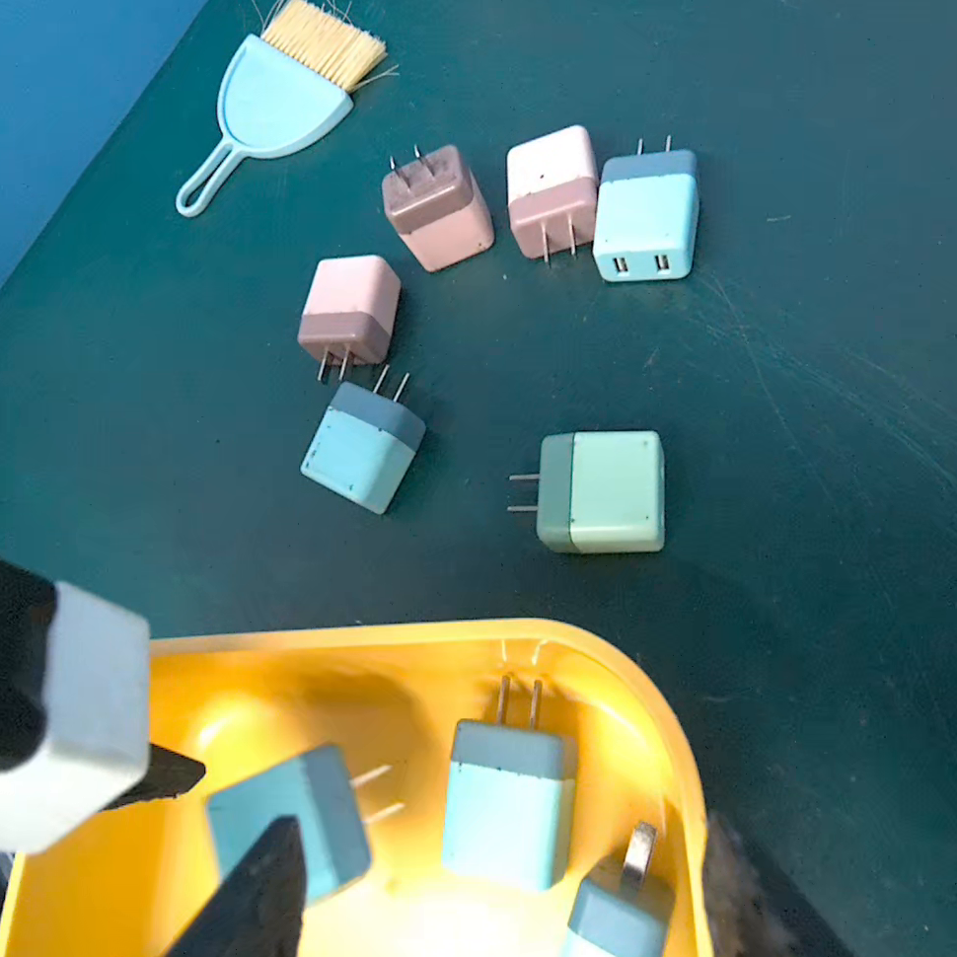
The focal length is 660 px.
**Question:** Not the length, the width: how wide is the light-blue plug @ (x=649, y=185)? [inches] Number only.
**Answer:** 1.6

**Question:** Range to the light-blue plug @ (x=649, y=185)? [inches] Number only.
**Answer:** 11.2

